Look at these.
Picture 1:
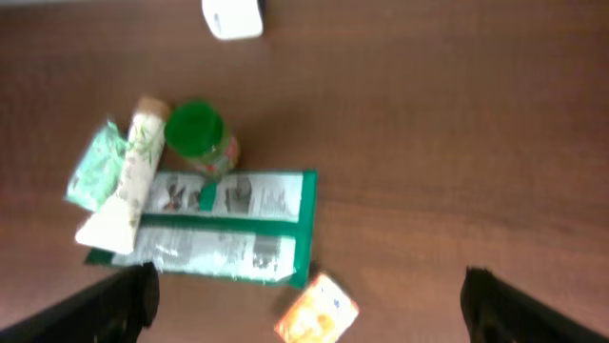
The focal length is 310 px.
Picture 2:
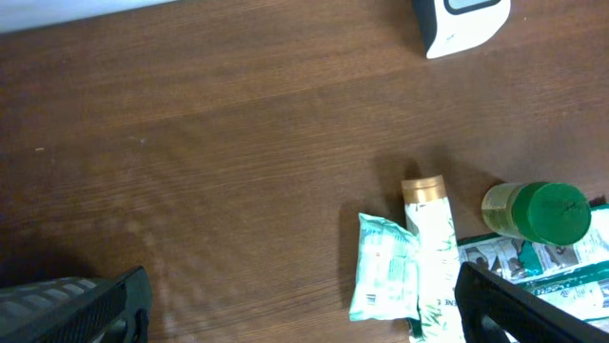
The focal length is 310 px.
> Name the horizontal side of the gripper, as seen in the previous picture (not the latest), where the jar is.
Left
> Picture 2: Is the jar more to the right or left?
Right
